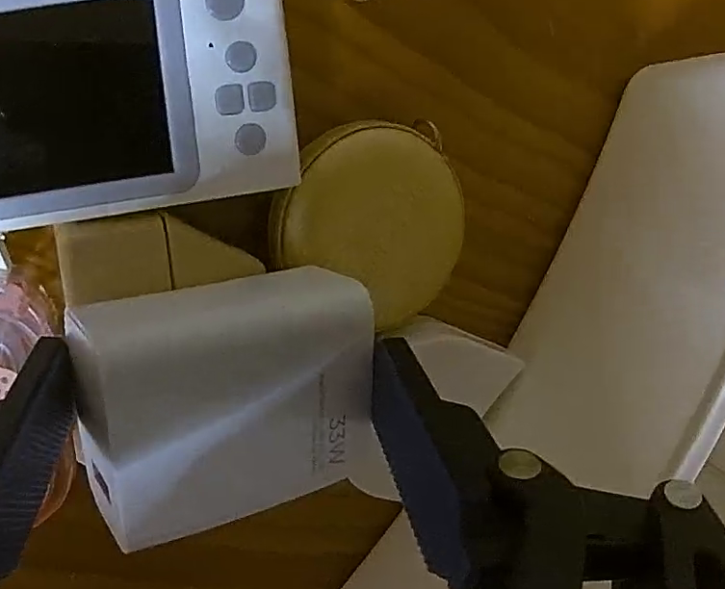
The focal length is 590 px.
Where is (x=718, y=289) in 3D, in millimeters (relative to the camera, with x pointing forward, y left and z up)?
(132, -92, -3)

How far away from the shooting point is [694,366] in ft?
0.428

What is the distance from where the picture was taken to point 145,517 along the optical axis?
0.101m

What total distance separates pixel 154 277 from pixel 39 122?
40mm

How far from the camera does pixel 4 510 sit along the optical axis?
0.227ft

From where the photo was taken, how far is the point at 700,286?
13.8 cm

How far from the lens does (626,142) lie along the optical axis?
0.179 meters

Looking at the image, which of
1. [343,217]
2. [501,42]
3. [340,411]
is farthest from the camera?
[501,42]

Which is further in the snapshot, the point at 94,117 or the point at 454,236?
the point at 454,236

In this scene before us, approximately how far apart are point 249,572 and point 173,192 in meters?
0.135

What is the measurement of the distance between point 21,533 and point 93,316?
0.042 meters

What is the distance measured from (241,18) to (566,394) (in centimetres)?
13.0

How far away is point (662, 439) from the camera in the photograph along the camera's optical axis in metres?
0.130

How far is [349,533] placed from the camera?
194mm

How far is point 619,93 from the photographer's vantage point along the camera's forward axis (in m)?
0.192

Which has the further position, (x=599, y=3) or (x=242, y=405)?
(x=599, y=3)

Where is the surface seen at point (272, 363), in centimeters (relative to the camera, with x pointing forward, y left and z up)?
(10.5, 1.6, -1.2)

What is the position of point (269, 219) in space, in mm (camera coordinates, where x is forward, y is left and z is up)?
(138, 22, 18)

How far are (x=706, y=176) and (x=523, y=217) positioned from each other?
2.41 inches

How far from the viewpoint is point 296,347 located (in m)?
0.107

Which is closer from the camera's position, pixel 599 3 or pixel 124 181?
pixel 124 181

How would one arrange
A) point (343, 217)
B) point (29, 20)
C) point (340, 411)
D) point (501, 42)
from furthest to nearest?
point (501, 42) > point (343, 217) > point (340, 411) > point (29, 20)

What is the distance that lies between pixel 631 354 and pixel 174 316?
0.386 ft
